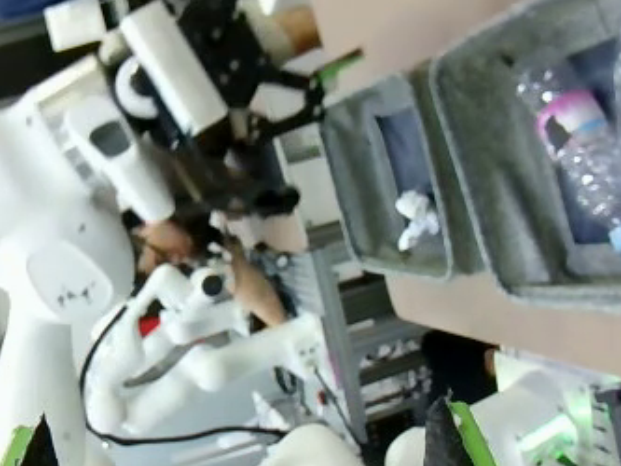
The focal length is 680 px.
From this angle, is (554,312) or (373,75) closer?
(554,312)

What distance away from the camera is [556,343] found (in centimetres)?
65.6

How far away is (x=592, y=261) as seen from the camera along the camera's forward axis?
55.9 cm

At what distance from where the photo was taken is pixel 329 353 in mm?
1979

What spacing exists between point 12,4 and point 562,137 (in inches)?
117.51

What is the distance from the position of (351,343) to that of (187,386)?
0.494m

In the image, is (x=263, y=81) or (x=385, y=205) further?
(x=385, y=205)

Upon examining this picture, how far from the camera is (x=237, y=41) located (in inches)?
18.23

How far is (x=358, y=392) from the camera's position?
6.572 feet

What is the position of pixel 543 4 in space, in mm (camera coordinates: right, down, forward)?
(167, -158, 445)

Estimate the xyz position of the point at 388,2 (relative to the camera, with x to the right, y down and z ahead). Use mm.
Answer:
(100, -276, 794)

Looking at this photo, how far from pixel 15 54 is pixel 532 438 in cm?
588.8

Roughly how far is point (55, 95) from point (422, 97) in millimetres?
359

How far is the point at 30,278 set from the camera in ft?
1.494

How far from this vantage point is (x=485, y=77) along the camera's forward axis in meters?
0.593

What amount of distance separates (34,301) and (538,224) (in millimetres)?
426

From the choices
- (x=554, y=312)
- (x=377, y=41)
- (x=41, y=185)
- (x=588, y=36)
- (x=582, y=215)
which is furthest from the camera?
(x=377, y=41)

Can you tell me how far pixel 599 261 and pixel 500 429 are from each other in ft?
1.340

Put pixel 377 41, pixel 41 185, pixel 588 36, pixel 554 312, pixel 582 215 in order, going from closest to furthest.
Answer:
pixel 41 185 < pixel 588 36 < pixel 582 215 < pixel 554 312 < pixel 377 41

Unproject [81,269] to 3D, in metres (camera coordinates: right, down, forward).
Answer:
(-0.161, 0.026, 0.465)

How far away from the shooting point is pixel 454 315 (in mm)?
864

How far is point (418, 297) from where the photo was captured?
0.956m

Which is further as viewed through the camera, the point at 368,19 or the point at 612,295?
the point at 368,19
